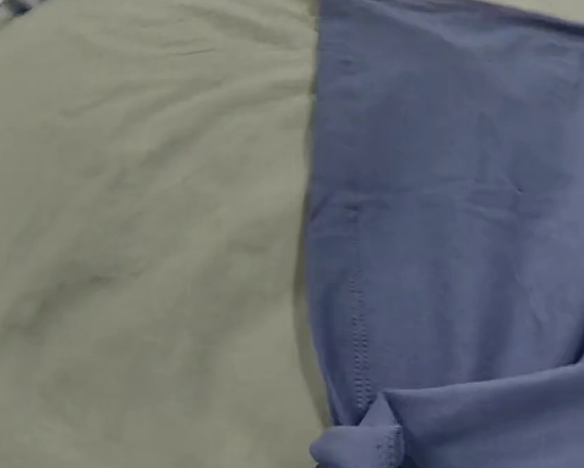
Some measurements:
Of the surface at x=97, y=67 and the surface at x=338, y=155, which has the smaller depth?

the surface at x=338, y=155

Let me know the depth of the surface at x=241, y=379. Answer in cm.

around 12.5 centimeters

What is the depth value of the surface at x=352, y=259, in cm?

around 14.6 centimeters

Which is more close to camera, the surface at x=131, y=56 or the surface at x=557, y=434?

the surface at x=557, y=434

Could you tell me how far apart the surface at x=557, y=434 and the surface at x=352, y=259 really are, in cm?

around 9.6 centimeters

Is distance camera to the surface at x=207, y=342 smaller than 5.9 centimeters?

nope

Work out how far the surface at x=338, y=155 is from the surface at x=241, y=379. Answer in cm.

around 10.9 centimeters

